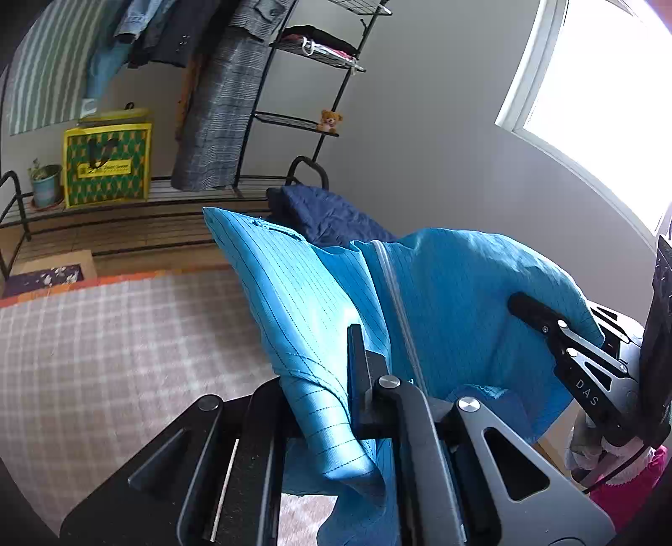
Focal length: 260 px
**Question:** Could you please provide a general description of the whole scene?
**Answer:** The photo shows an indoor room with pale walls, a bright window on the right, and a dark metal rack on the left with hanging clothes and several shelves. A checked, light-coloured surface lies below the rack, while black robotic grippers and a piece of blue fabric occupy the foreground.

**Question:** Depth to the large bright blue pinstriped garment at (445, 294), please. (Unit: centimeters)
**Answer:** 17.3 centimetres

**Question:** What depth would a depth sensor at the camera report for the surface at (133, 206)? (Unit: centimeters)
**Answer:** 66.8 centimetres

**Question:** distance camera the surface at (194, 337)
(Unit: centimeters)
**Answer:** 35.1 centimetres

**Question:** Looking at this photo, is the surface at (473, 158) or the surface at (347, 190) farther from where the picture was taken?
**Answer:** The surface at (347, 190)

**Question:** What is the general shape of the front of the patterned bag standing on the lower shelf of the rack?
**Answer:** The front of the bag is roughly rectangular.

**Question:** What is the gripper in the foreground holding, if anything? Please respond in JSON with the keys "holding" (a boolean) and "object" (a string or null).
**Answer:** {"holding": true, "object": "bright blue striped fabric"}

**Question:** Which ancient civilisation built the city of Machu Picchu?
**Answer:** The Inca civilisation

